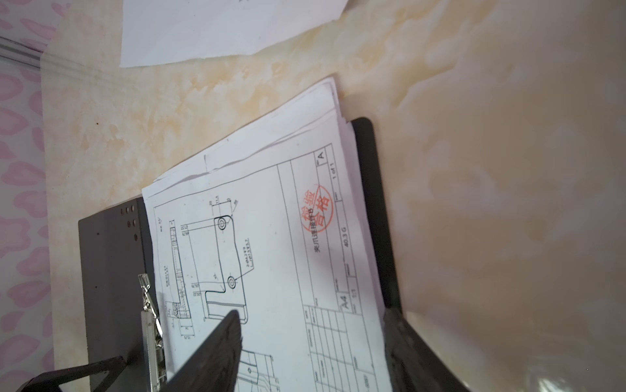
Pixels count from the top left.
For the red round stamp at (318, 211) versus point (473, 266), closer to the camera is point (473, 266).
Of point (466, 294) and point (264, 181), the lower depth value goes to point (466, 294).
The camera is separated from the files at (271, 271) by one hundred thirty-nine millimetres.
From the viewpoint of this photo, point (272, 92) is one hundred forty-four millimetres away.
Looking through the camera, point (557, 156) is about seventy-eight millimetres away.
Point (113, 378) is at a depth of two hundred sixty millimetres.
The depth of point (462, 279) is ninety-two millimetres.
